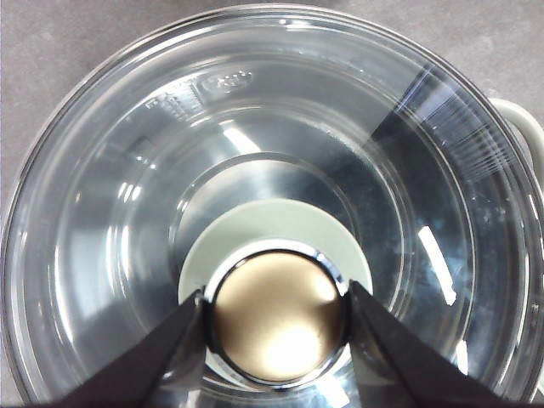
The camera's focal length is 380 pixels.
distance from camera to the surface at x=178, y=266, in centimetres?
That's 26.3 centimetres.
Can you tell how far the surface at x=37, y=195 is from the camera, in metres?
Estimated at 0.174 metres.
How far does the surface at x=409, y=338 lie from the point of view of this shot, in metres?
0.080 metres or so.
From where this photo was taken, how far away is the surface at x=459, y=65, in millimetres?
Approximately 318 millimetres.
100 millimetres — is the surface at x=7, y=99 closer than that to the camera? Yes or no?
No
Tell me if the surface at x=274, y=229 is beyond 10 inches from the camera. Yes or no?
No
